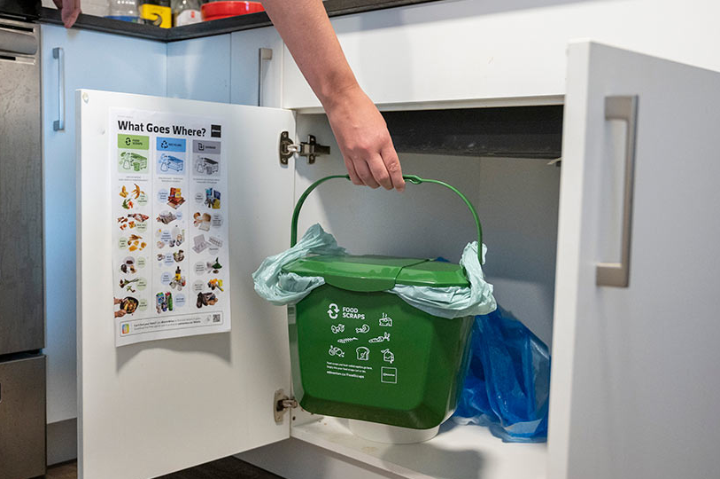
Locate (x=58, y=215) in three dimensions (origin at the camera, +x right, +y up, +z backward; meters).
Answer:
(-0.64, 0.05, -1.63)

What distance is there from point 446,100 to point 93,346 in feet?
2.31

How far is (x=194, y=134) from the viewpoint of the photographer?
133cm

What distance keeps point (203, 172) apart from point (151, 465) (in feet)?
1.69

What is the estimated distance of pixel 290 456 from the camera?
5.44 ft

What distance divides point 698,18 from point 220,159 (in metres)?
0.79

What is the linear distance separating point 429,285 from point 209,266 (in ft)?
1.31

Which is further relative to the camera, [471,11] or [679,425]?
[471,11]

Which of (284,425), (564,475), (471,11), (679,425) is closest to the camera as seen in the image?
(564,475)

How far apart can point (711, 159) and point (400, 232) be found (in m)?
0.90

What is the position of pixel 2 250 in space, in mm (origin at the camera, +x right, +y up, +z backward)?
(-712, -22, -1534)

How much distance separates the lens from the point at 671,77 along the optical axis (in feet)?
2.87

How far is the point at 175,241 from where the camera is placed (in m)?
1.32

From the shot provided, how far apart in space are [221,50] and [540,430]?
105 cm

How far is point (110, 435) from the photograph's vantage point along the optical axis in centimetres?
127

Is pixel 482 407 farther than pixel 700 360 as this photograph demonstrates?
Yes

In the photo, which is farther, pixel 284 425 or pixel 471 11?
pixel 284 425

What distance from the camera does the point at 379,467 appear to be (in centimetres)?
144

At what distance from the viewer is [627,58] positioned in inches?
31.9

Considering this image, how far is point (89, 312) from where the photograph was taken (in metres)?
1.22

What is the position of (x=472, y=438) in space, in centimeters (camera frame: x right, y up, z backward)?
(22, -39, -154)

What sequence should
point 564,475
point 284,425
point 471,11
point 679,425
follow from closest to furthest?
1. point 564,475
2. point 679,425
3. point 471,11
4. point 284,425

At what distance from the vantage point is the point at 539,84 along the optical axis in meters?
1.20
